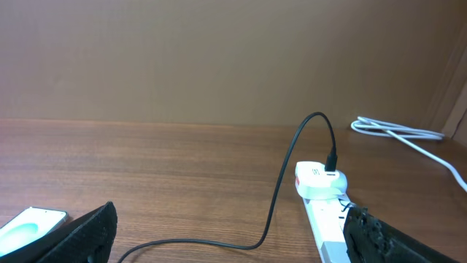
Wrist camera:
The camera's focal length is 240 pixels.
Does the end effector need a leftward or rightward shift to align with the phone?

left

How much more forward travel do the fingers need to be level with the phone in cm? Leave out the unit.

16.6

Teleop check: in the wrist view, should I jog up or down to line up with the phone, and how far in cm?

17.2 down

